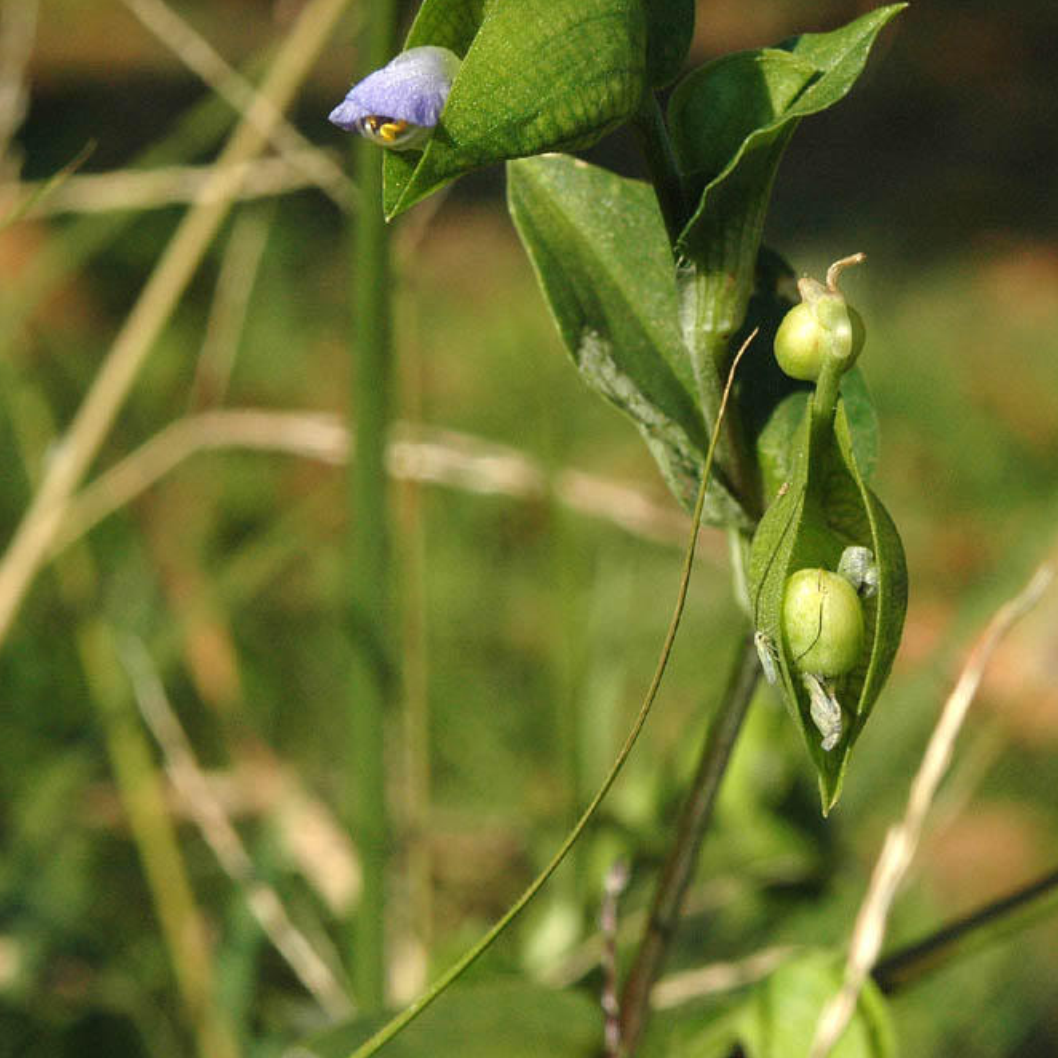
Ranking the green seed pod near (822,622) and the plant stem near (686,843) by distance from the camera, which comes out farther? the plant stem
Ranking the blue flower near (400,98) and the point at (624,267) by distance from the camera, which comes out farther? the point at (624,267)
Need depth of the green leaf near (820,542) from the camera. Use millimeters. 136 mm
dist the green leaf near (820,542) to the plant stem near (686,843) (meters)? 0.034 m
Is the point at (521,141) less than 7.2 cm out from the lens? no
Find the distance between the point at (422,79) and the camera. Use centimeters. 12.7 cm
